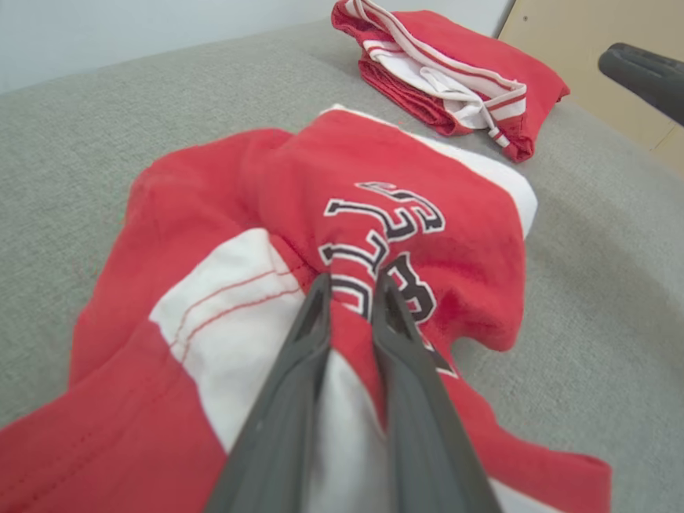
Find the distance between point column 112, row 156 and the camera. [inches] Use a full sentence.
The distance between the lens and point column 112, row 156 is 8 in.
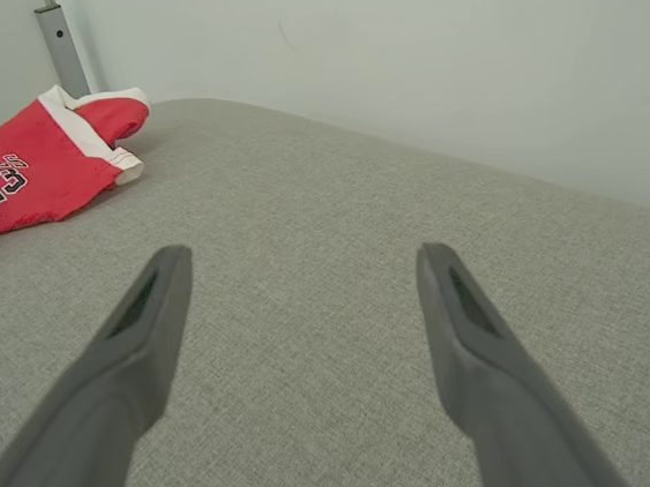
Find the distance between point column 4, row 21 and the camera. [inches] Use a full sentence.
The distance between the lens and point column 4, row 21 is 34 in.
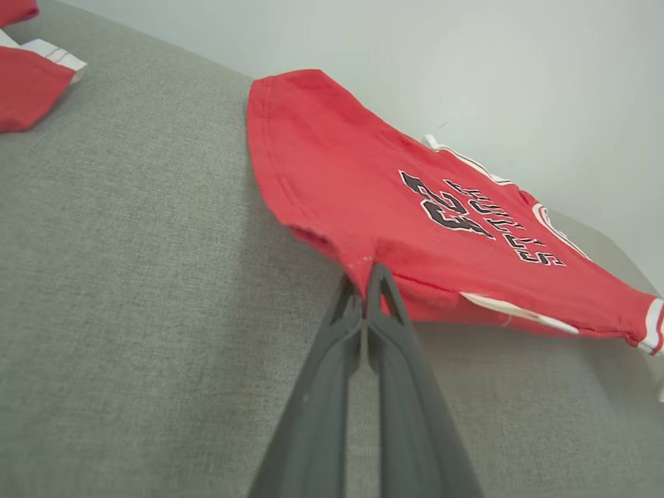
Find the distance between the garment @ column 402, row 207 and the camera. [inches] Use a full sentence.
The distance between the lens and the garment @ column 402, row 207 is 9 in.
